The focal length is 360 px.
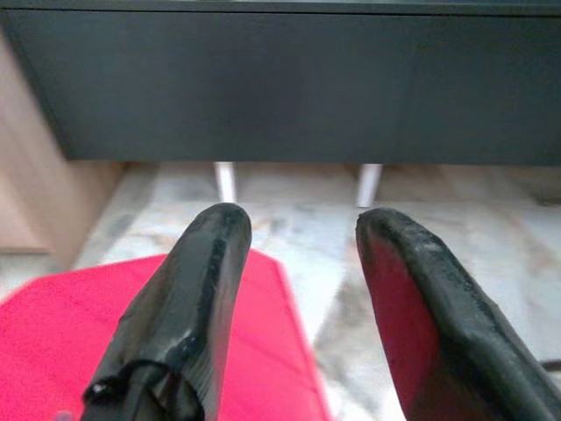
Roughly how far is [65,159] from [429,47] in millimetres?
809

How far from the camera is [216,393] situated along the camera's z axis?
6.6 centimetres

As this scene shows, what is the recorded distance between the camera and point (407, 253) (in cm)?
7.1

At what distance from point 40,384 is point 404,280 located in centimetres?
28.9

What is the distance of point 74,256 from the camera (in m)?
0.86

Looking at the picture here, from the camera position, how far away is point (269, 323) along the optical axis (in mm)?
293

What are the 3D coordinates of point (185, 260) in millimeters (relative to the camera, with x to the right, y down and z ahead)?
(-17, 10, 66)

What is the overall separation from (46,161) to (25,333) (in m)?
0.60

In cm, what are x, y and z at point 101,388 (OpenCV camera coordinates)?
(-2.9, 2.9, 5.7)

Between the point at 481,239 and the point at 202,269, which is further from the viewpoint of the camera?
the point at 481,239

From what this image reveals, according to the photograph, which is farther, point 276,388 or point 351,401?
point 351,401

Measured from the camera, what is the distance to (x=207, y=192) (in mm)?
1054

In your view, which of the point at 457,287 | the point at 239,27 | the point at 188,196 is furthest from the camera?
the point at 188,196

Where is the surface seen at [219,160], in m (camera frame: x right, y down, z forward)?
(-0.138, -0.106, 0.822)

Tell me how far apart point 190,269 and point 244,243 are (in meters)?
0.03

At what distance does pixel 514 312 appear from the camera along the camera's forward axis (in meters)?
0.77

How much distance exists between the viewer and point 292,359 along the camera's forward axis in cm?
27.2

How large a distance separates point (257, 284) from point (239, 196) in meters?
0.73

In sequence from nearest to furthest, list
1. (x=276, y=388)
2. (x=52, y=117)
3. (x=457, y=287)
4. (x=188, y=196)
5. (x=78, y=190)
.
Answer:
(x=457, y=287)
(x=276, y=388)
(x=52, y=117)
(x=78, y=190)
(x=188, y=196)

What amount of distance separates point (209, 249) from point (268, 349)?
232 mm

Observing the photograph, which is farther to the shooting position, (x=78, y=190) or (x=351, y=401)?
(x=78, y=190)

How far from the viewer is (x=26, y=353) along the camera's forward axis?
270 millimetres

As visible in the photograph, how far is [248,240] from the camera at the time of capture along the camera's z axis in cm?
10.1
